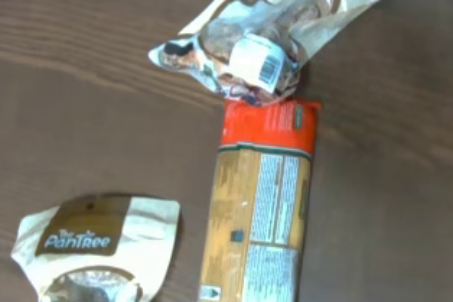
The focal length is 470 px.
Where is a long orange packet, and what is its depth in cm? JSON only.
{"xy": [257, 217], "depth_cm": 39.1}
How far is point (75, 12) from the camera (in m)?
0.48
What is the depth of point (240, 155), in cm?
40.4
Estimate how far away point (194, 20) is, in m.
0.47
